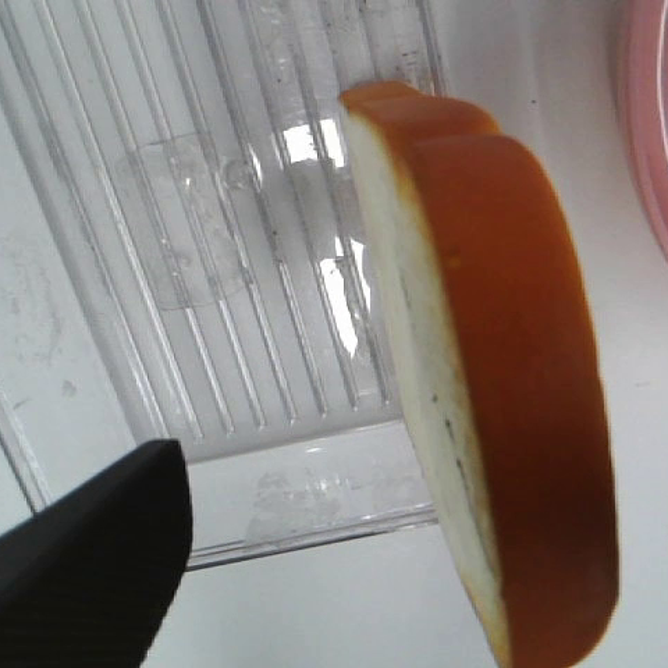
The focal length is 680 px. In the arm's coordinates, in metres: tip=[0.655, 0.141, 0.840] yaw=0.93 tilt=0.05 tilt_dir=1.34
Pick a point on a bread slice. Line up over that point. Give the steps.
Bread slice: at (489, 326)
Going straight down, the gripper lands at: (435, 484)
Error right in the picture ≈ 0.004 m
Error up in the picture ≈ 0.038 m
Picture right, in the arm's axes = (cos(yaw), sin(yaw)) = (cos(0.93), sin(0.93)) = (0.598, 0.802)
Picture up, in the arm's axes = (-sin(yaw), cos(yaw)) = (-0.802, 0.598)
Move = error right × picture right + error up × picture up = 0.004 × (0.598, 0.802) + 0.038 × (-0.802, 0.598) = (-0.028, 0.026) m
New position = tip + move = (0.655, 0.141) + (-0.028, 0.026) = (0.627, 0.167) m
Distance to move = √((-0.028)² + 0.026²) = 0.038 m
Already lined up (within 0.02 m)? 0.038 ≥ 0.02, so no
